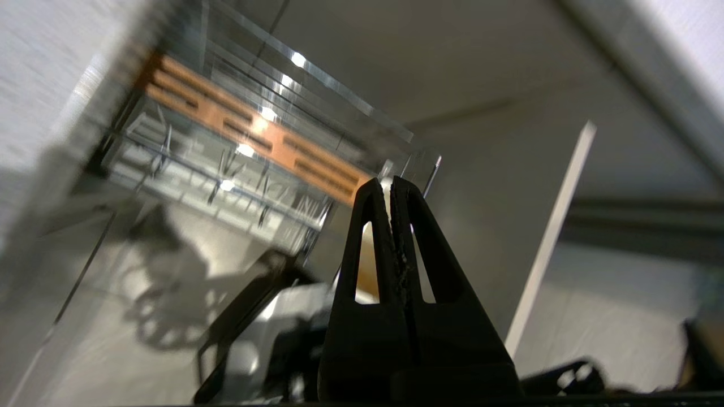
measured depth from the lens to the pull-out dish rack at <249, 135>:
18 in
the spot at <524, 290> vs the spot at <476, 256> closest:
the spot at <524, 290>
